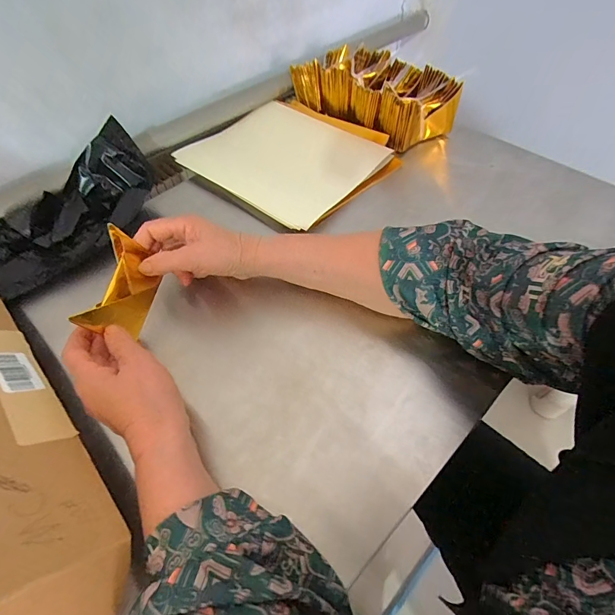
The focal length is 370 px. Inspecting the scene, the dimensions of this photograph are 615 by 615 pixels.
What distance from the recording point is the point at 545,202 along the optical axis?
0.492 m

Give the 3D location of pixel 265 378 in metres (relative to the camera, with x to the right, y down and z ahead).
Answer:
(-0.042, 0.070, 0.370)

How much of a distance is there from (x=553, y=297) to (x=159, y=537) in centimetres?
30.8

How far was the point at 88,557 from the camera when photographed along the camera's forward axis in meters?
0.226

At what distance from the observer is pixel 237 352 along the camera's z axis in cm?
39.0

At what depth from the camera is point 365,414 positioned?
0.343 meters

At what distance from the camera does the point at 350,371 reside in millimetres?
367

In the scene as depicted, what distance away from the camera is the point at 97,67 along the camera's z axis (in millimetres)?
497

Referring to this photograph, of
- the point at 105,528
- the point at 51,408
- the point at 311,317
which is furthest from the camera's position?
the point at 311,317

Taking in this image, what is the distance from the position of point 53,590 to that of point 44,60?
55.3cm

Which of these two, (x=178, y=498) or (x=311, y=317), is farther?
(x=311, y=317)

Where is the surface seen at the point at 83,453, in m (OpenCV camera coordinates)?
(-0.168, 0.110, 0.281)

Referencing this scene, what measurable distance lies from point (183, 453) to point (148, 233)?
0.222 m

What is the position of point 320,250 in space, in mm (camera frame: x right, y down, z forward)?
(14, -58, 381)

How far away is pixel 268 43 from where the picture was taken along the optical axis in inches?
24.72

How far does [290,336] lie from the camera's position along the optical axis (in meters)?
0.394

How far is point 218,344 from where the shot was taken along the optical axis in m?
0.400

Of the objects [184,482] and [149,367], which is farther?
[149,367]

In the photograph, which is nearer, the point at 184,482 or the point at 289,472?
the point at 184,482

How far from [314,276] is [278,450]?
173 mm

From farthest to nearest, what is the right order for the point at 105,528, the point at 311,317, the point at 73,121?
the point at 73,121, the point at 311,317, the point at 105,528

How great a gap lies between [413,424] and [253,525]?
0.161 meters

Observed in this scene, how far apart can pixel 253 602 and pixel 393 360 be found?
230 millimetres
